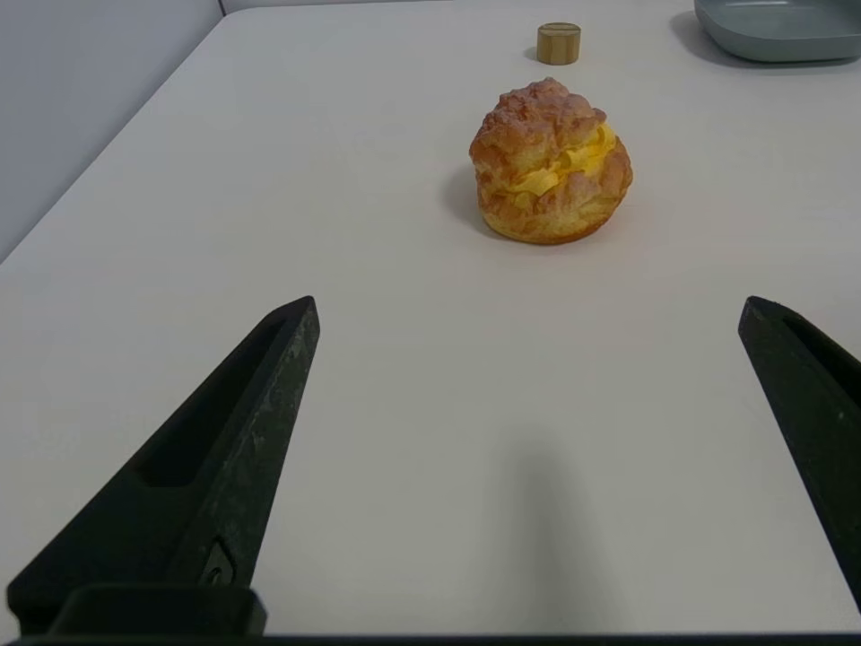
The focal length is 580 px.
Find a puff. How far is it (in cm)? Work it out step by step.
Position in the image: (547, 149)
Edges: (518, 89), (576, 238)
Size in pixels = sqrt((576 - 518)**2 + (238 - 89)**2) = 160 px
True size ~ 7.4 cm
Depth = focal length * true size / size in pixels = 580 * 7.4 / 160 = 26.8 cm
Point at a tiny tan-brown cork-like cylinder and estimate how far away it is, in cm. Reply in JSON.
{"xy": [559, 34], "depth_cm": 41.4}
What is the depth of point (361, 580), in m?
0.17
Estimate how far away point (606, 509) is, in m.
0.18
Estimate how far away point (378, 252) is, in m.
0.28
